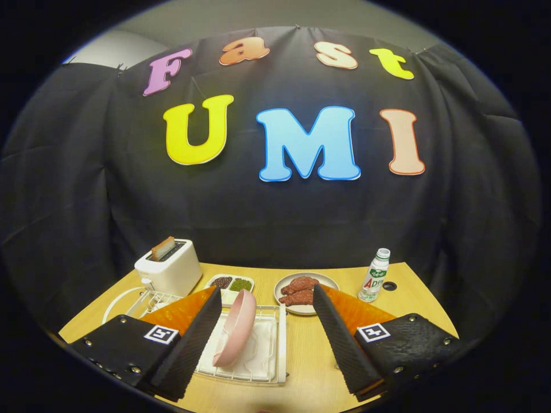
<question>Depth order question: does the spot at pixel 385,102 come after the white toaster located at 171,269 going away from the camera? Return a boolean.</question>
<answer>True</answer>
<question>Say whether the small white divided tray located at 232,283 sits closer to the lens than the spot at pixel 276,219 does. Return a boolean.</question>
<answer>True</answer>
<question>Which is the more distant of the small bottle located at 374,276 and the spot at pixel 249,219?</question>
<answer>The spot at pixel 249,219, by depth.</answer>
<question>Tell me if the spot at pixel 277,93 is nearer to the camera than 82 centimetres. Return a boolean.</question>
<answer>True</answer>
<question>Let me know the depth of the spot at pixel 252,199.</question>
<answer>I'd say 67.7 centimetres.</answer>
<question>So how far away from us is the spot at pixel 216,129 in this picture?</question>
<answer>63.5 centimetres, roughly.</answer>
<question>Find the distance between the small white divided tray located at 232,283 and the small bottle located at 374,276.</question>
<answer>They're about 44.2 centimetres apart.</answer>
